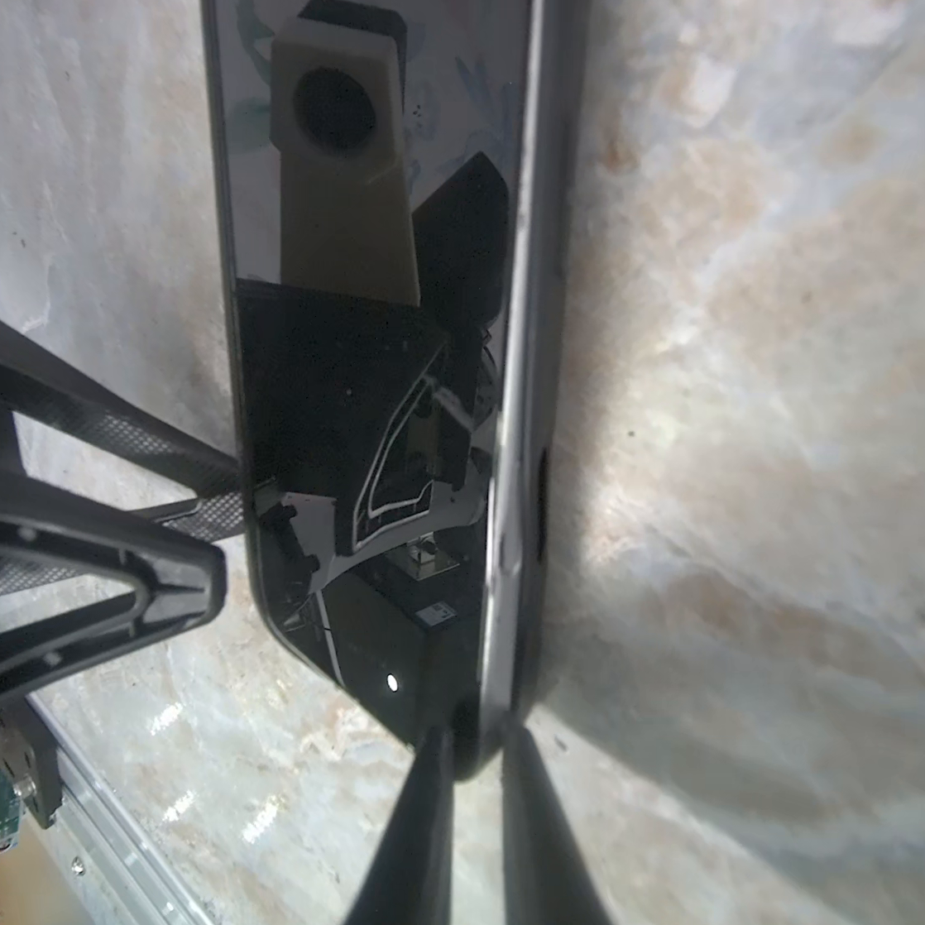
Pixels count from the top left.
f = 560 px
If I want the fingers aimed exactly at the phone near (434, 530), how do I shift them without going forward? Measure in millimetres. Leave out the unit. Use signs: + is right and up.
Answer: [-7, 29]
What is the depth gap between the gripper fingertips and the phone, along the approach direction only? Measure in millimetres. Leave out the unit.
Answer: 20
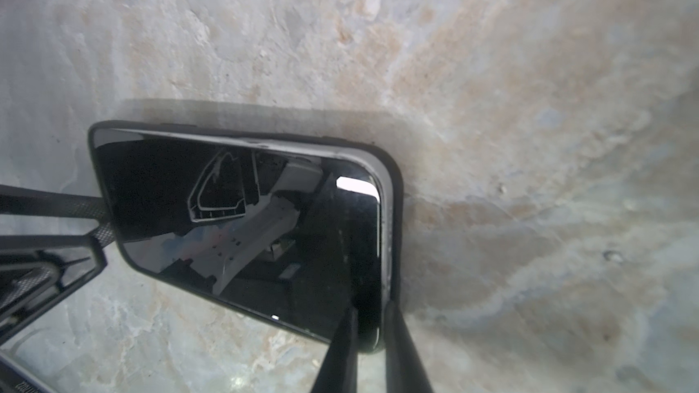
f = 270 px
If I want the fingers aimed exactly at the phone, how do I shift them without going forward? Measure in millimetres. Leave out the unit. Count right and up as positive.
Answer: [-42, 23]
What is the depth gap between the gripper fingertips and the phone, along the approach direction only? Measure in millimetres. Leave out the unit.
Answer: 24
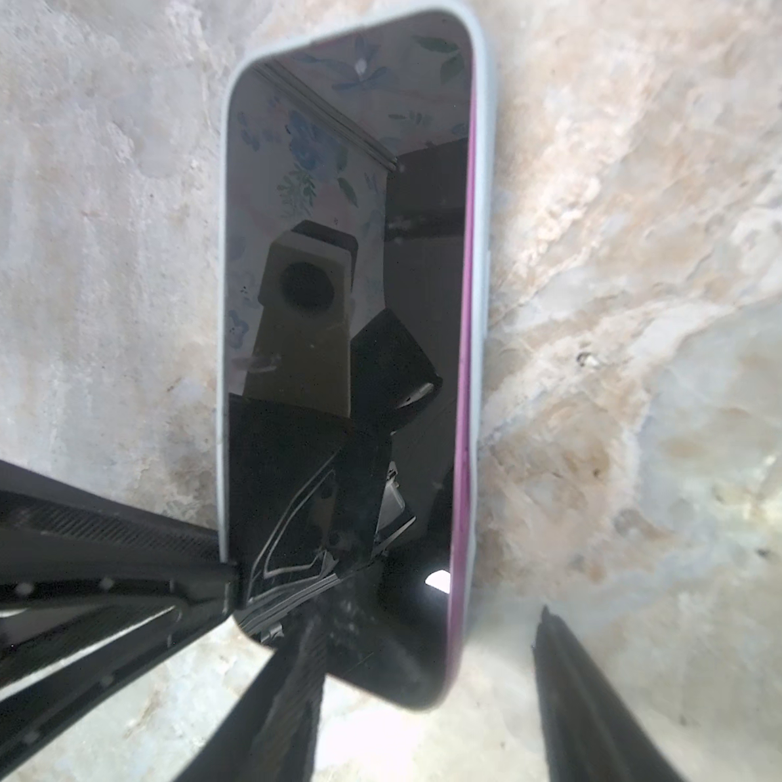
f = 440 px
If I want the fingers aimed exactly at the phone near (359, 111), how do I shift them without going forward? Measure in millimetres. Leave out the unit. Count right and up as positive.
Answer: [-15, 96]
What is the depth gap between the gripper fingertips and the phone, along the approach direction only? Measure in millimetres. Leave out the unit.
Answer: 64
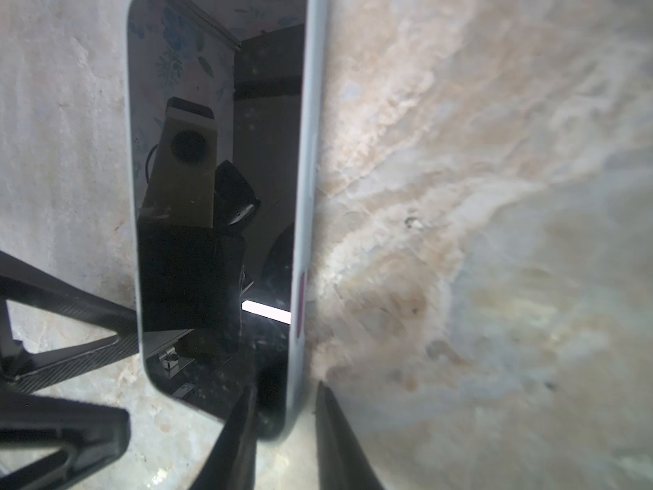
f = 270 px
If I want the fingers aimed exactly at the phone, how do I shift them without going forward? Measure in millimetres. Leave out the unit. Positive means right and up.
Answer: [-18, 98]
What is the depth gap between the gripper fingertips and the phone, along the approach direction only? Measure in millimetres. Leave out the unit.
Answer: 47
